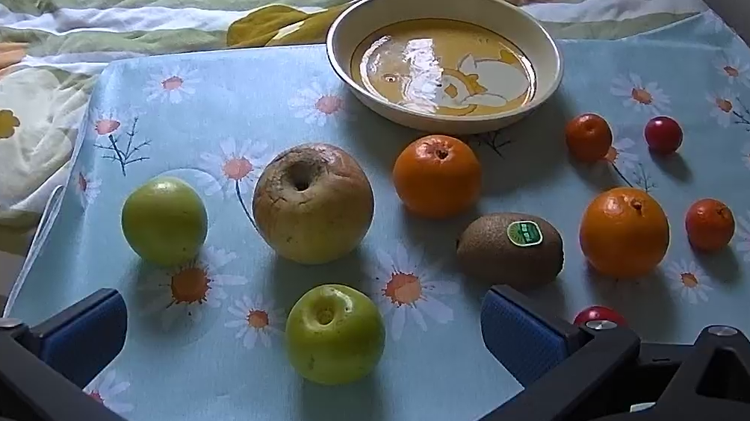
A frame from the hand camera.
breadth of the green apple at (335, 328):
49 mm
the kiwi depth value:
301 mm
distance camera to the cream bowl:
509 mm
